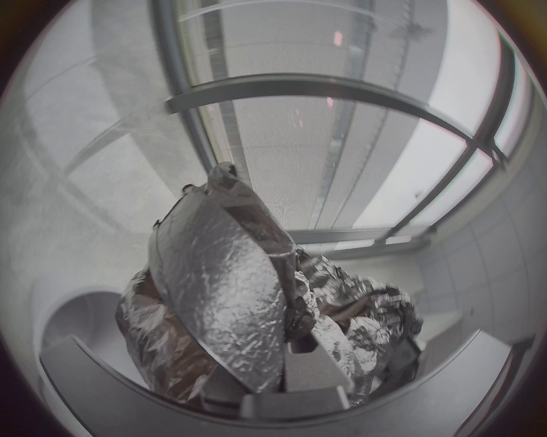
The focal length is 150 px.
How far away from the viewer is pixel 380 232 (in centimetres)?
153.8

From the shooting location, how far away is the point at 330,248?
1.736 m

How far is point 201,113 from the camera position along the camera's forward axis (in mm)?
589

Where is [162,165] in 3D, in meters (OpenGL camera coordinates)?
(-0.421, 0.206, -0.462)

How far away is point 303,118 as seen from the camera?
58.9cm

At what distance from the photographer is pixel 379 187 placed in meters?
0.973

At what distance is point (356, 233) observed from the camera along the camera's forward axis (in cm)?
152.6

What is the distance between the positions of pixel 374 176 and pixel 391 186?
23.5cm

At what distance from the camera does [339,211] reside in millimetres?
1268

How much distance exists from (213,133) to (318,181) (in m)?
0.721

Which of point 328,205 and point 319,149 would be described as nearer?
point 319,149

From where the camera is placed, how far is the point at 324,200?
3.744 feet

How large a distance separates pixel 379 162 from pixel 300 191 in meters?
0.582

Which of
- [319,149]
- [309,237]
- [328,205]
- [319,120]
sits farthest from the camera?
[309,237]

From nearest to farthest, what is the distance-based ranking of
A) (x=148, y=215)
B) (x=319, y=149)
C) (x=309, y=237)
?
(x=148, y=215)
(x=319, y=149)
(x=309, y=237)

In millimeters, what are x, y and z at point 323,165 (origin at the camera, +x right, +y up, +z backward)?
(309, 332, -848)

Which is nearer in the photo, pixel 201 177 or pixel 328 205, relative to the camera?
pixel 201 177

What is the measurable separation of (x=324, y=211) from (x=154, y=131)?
4.202 ft

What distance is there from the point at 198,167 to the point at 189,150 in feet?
0.380

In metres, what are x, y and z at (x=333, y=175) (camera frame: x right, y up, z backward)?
(0.396, 0.293, -0.911)

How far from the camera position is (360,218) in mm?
1358

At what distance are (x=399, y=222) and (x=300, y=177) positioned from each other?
4.679ft
